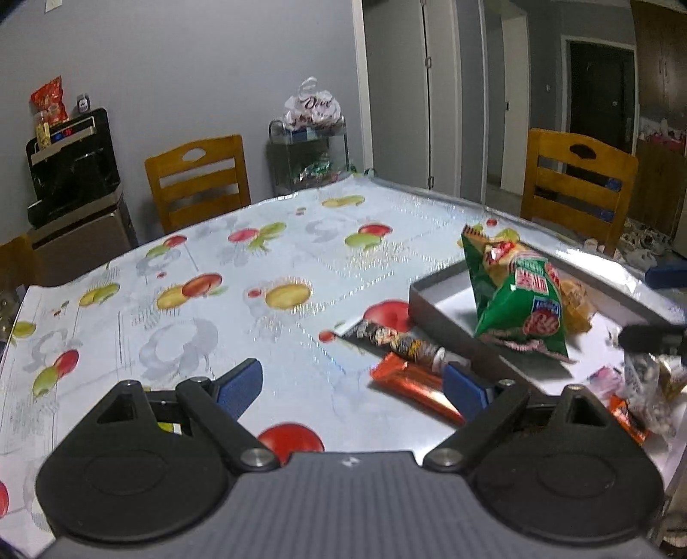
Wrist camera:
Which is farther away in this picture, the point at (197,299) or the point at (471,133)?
point at (471,133)
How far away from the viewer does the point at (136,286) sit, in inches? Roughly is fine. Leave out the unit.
17
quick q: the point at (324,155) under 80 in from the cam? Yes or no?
yes
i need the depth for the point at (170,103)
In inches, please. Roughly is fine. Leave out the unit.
41
